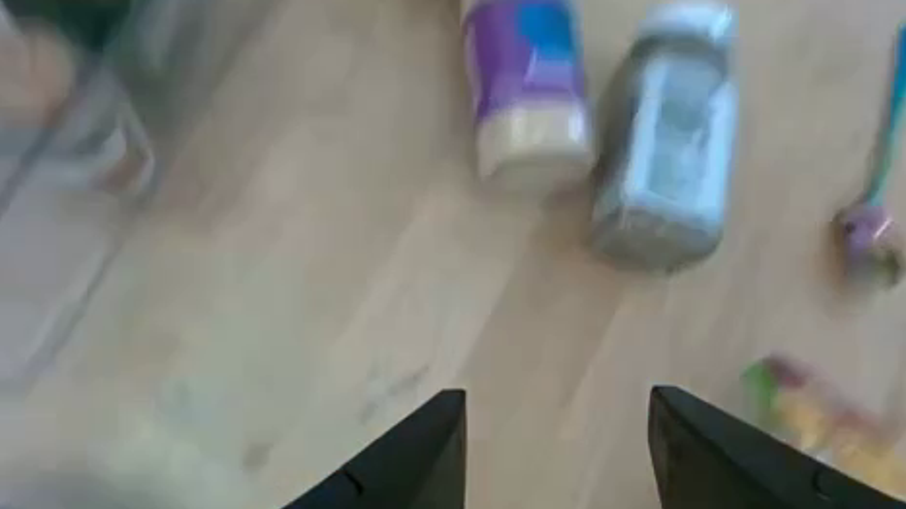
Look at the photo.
### In which direction and by how much should the end effector translate sideways to align with the packet seen at 850,441 (m)?
Right by 0.118m.

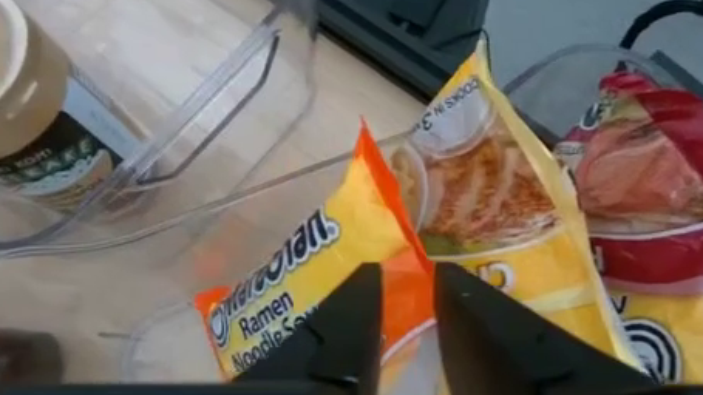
### In which direction and by how much should the end effector translate sideways to align with the yellow pack seen at 510,224 (m)?
Right by 0.035m.

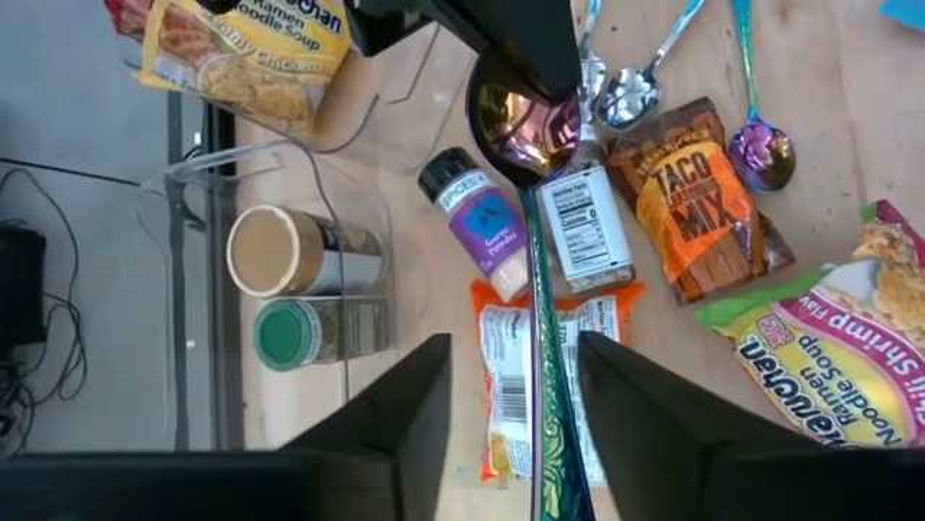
### In which direction and by how much should the end effector translate sideways to align with the iridescent spoon seen at 523,117 (m)?
Right by 0.007m.

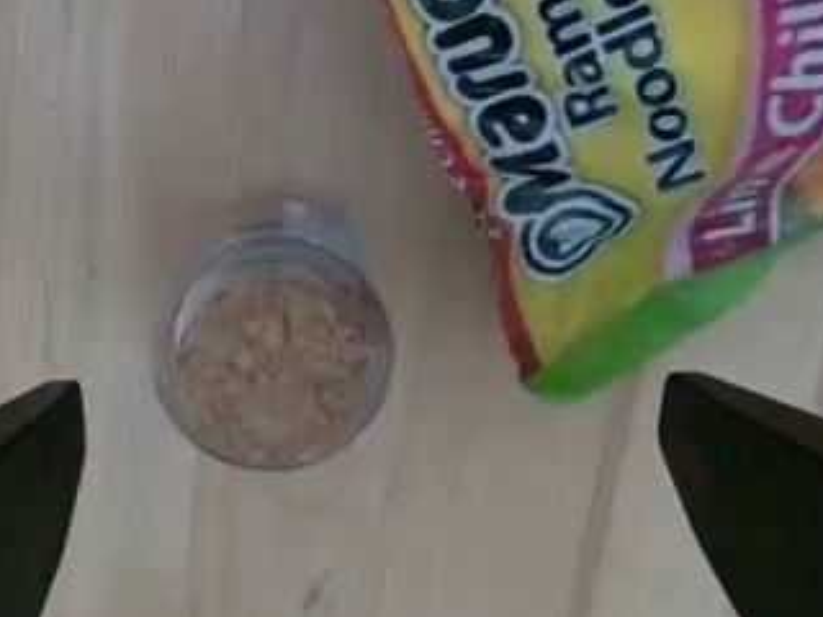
### In which direction and by how much should the end effector translate sideways to align with the small jar seen at 276,332 (m)?
Left by 0.012m.

